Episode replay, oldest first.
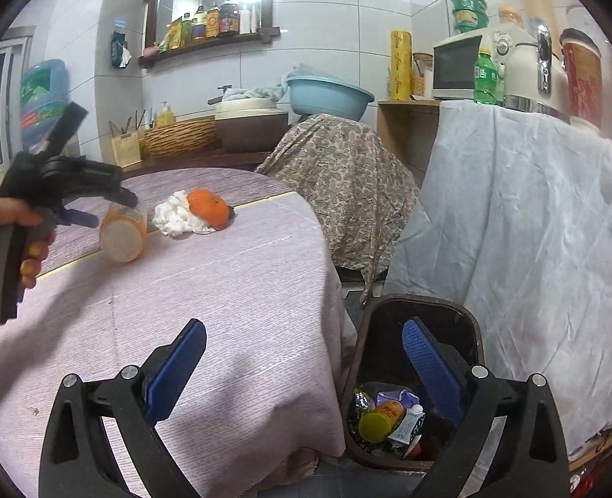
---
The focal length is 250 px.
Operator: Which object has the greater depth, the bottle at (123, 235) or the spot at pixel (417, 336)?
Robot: bottle at (123, 235)
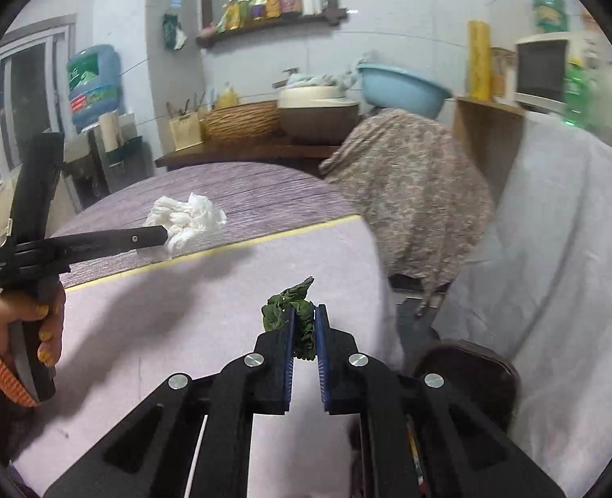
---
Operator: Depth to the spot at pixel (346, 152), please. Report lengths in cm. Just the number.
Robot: 69.6
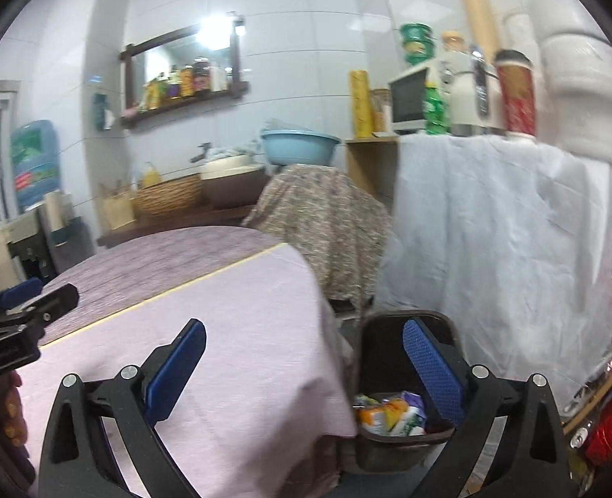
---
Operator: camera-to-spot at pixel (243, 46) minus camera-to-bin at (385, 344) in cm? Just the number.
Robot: 48.2
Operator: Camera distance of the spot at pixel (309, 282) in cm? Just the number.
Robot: 36.5
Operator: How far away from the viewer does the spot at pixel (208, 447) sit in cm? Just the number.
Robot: 14.0
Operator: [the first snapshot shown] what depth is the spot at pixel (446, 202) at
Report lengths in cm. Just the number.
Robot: 52.5
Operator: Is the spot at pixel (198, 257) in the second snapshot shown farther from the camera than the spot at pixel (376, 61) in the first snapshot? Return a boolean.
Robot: false
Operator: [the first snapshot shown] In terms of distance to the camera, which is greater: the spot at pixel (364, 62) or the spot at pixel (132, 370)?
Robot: spot at pixel (364, 62)
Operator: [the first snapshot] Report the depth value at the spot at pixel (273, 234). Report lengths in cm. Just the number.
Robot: 28.9
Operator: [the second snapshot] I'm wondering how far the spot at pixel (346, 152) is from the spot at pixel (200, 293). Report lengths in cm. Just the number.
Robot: 61.1
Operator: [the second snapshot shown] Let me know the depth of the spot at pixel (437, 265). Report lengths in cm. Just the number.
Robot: 81.0
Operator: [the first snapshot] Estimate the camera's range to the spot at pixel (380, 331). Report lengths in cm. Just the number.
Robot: 45.3
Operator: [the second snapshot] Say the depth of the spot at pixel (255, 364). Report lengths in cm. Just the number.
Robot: 7.3
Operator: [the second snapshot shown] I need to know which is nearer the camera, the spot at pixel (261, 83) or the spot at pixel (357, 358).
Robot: spot at pixel (357, 358)
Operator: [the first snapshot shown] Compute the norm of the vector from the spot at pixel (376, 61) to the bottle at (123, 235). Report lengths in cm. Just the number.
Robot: 133.9
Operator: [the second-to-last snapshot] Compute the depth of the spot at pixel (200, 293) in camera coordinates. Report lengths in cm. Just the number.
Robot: 24.2
